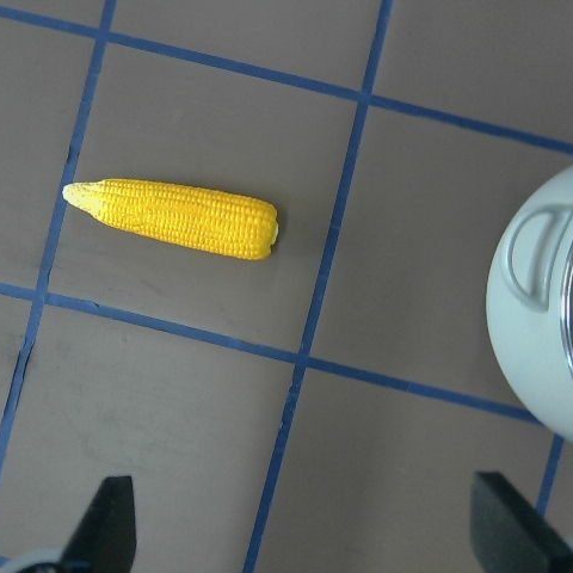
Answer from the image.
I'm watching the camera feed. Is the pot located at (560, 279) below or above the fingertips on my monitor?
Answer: In the shot, the pot located at (560, 279) is above the fingertips.
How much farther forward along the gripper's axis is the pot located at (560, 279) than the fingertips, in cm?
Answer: Still 20.6 centimeters.
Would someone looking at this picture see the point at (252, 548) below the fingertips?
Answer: Yes.
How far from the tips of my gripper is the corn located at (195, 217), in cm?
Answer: I'd put it at 31.4 centimeters.
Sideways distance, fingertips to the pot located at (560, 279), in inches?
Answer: Around 7.4 inches to the right.
